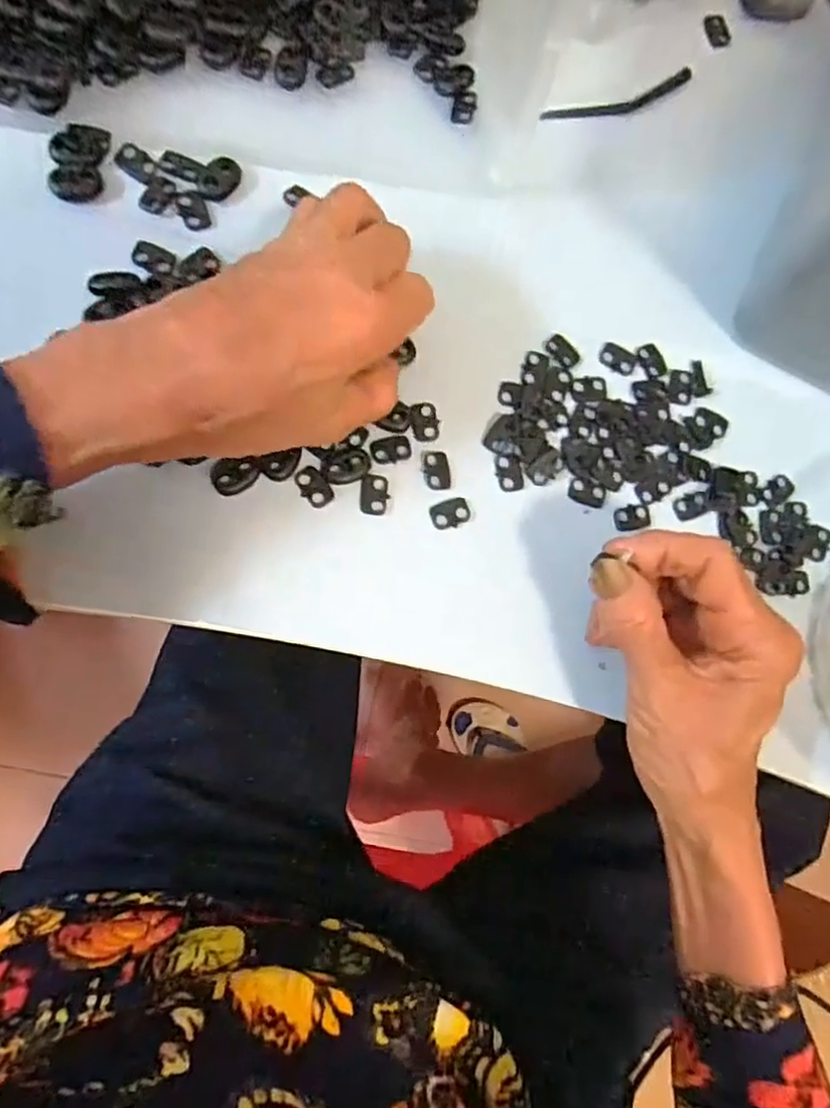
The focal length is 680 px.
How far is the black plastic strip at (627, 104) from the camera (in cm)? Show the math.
Edge pixels: (542, 121), (692, 75)
Real size ≈ 8.3 cm
Size in pixels = √((692 − 542)² + (121 − 75)²) = 157 px
Distance = focal length × real size / size in pixels = 680 × 8.3 / 157 = 35.9 cm
